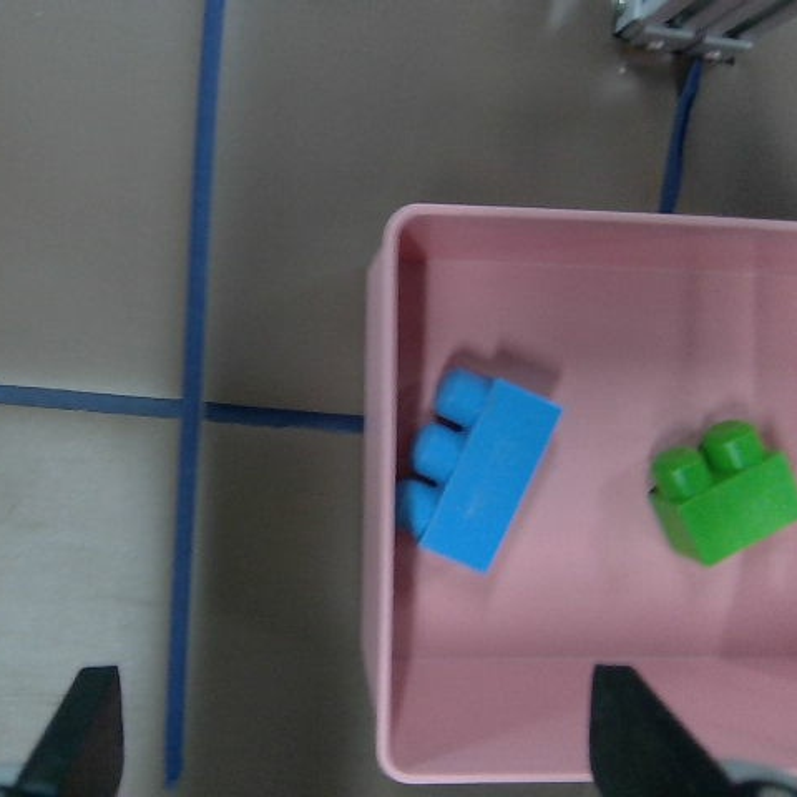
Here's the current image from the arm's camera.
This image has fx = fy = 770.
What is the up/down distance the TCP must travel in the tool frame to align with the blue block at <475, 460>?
up by 0.2 centimetres

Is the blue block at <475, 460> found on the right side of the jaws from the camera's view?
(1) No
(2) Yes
2

